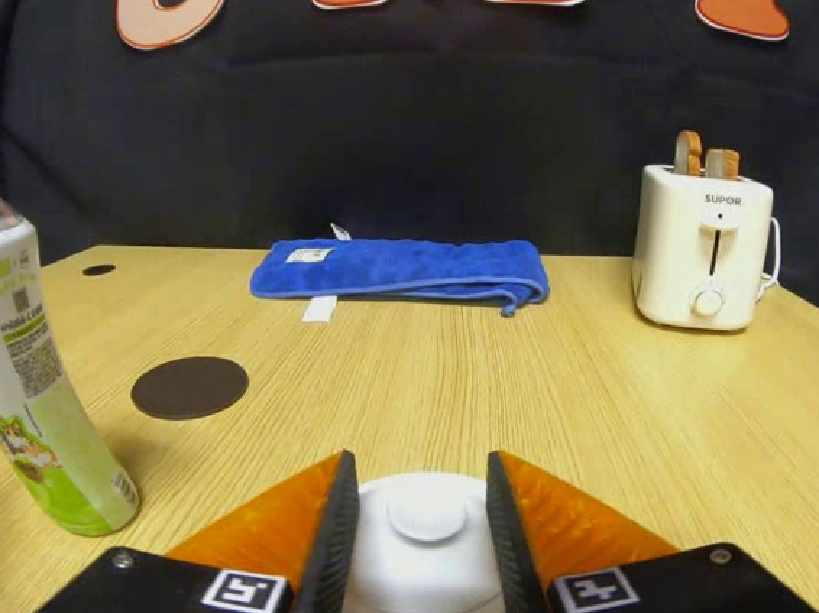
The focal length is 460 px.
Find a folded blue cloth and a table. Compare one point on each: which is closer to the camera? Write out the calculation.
Folded blue cloth: pixel (398, 272), depth: about 52.3 cm
Table: pixel (644, 421), depth: about 27.1 cm
Comparison: 27.1 < 52.3
Closer: table
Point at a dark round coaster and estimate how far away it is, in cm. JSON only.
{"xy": [190, 388], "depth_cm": 31.5}
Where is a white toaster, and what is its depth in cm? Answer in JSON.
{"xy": [705, 247], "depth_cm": 37.7}
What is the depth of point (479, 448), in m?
0.258
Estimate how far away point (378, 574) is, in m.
0.106
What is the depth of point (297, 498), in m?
0.112
